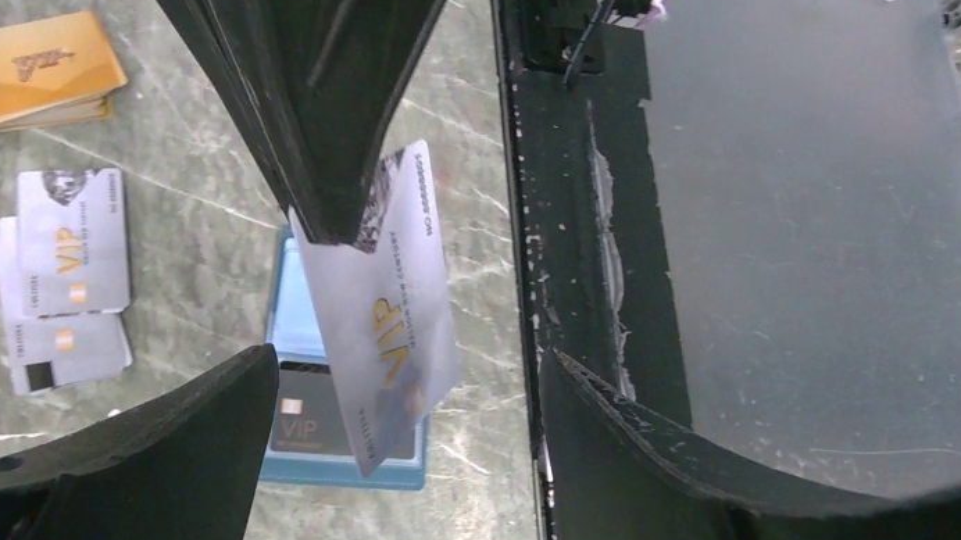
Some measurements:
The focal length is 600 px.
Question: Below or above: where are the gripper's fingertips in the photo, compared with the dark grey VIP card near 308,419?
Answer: Above

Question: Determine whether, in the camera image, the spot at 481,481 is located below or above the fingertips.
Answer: Below

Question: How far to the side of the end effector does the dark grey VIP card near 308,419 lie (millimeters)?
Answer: 67 mm left

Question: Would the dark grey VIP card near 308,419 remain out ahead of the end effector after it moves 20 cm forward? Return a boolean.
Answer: False

